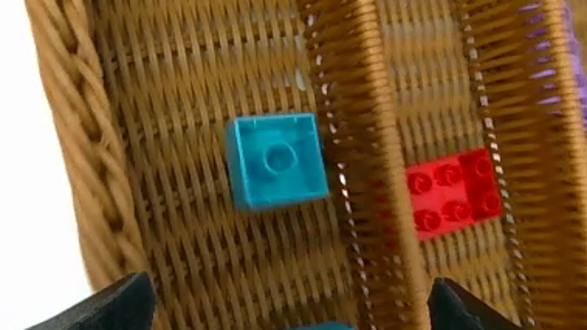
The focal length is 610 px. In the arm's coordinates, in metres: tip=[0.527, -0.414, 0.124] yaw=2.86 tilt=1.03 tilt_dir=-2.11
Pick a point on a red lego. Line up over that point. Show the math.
Red lego: at (451, 194)
Where the gripper would land: (206, 281)
Gap right in the image ≈ 0.101 m
Gap up in the image ≈ 0.037 m
Image right, in the arm's axes = (cos(yaw), sin(yaw)) = (cos(2.86), sin(2.86)) = (-0.961, 0.278)
Image up, in the arm's axes = (-sin(yaw), cos(yaw)) = (-0.278, -0.961)
Move = gap right × image right + gap up × image up = 0.101 × (-0.961, 0.278) + 0.037 × (-0.278, -0.961) = (-0.107, -0.007) m
New position = tip + move = (0.527, -0.414) + (-0.107, -0.007) = (0.420, -0.421) m
Length of the move = √((-0.107)² + (-0.007)²) = 0.107 m
Lined up before the move (within 0.02 m)? 0.107 ≥ 0.02, so no
